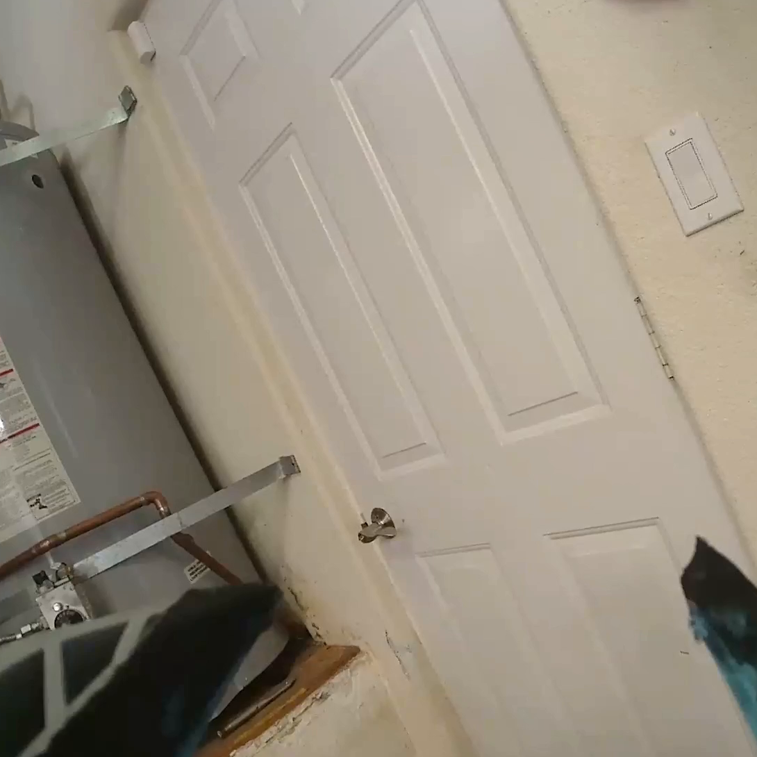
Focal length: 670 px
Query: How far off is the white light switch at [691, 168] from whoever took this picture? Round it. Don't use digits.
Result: Sixty-nine centimetres.
